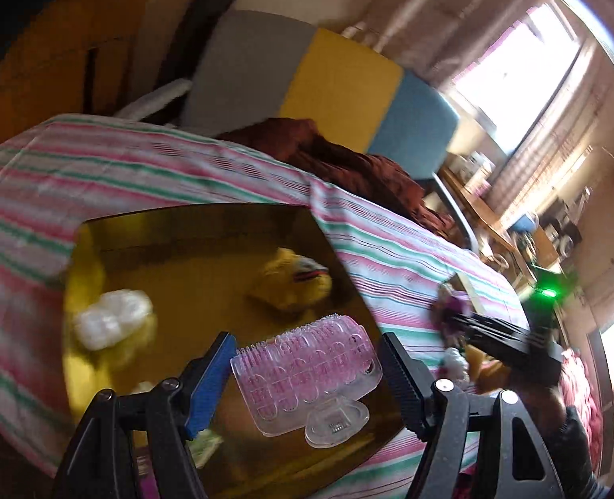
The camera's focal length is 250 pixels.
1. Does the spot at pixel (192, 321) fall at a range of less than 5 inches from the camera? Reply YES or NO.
NO.
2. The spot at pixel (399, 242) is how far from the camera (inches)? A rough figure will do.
The spot at pixel (399, 242) lies at roughly 18 inches from the camera.
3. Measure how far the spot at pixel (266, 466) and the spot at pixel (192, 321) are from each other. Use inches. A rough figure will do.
Measured point to point, the spot at pixel (266, 466) and the spot at pixel (192, 321) are 6 inches apart.
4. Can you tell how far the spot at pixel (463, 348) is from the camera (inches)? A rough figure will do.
The spot at pixel (463, 348) has a depth from the camera of 12 inches.
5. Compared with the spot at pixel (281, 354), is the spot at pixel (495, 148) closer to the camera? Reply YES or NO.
NO.
